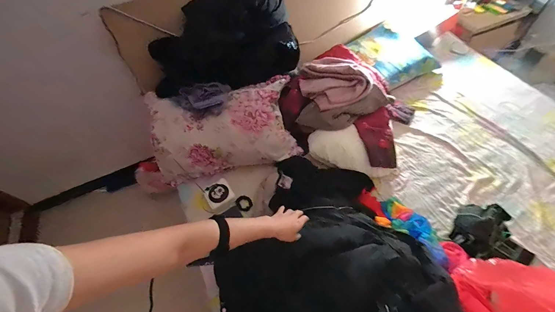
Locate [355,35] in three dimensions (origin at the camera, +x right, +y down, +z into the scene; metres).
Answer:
(0.460, -0.707, 1.469)

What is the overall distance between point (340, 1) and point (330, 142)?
85.2 centimetres

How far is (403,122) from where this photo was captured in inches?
48.84

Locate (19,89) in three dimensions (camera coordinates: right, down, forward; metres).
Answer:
(-0.761, -0.197, 0.738)

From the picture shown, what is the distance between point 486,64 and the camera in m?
1.452

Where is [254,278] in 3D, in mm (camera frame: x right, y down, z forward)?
(-59, 314, 640)

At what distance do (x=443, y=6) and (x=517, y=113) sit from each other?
78.4 centimetres

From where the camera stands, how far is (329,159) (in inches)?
42.37

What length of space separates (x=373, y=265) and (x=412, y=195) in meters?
0.508

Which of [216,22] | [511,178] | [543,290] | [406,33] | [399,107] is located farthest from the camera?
[406,33]

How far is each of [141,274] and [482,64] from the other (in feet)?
6.240

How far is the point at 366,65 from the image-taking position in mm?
1296

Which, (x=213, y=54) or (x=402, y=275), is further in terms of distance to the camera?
(x=213, y=54)

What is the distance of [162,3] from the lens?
1.060 m

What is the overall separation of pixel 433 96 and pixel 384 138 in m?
0.555

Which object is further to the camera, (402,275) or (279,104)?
(279,104)

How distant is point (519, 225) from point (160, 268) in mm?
1212

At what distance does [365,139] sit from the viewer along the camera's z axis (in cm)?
104.7

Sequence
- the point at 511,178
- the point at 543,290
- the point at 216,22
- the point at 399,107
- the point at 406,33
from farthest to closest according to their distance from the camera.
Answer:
the point at 406,33, the point at 399,107, the point at 511,178, the point at 216,22, the point at 543,290

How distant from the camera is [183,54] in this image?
1.018m

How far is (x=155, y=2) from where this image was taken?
41.03 inches

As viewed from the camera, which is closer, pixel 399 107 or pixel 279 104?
pixel 279 104

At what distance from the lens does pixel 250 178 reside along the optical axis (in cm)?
110.0
